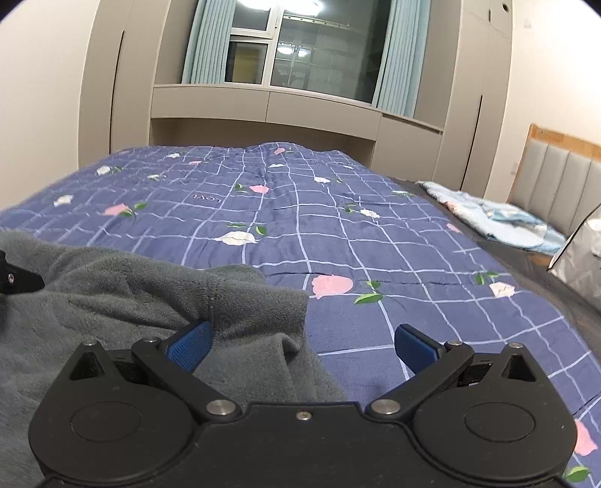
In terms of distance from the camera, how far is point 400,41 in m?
1.575

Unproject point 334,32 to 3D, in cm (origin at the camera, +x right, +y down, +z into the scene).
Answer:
(24.3, -189.2, 177.9)

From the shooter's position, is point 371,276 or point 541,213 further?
point 541,213

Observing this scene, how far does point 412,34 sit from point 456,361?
2439 mm

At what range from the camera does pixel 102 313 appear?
0.129 meters

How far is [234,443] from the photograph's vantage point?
0.044 metres

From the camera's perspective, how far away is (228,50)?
162.9 cm

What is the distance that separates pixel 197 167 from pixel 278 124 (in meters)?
1.026

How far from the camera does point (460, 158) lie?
165.3 cm

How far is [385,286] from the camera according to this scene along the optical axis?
0.276 meters

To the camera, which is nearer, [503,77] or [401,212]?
[401,212]

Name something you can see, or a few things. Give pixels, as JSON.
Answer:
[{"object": "white bag", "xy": [586, 255]}, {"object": "padded headboard", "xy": [564, 176]}]

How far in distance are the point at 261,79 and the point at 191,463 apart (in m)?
2.305

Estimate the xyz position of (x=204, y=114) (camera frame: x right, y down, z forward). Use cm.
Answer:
(-56.2, -80.0, 134.4)

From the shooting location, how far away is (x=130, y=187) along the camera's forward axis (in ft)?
1.536

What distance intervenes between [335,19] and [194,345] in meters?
2.617

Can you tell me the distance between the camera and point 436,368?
70mm

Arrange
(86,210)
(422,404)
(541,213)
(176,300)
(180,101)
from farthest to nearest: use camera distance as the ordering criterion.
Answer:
(180,101)
(541,213)
(86,210)
(176,300)
(422,404)
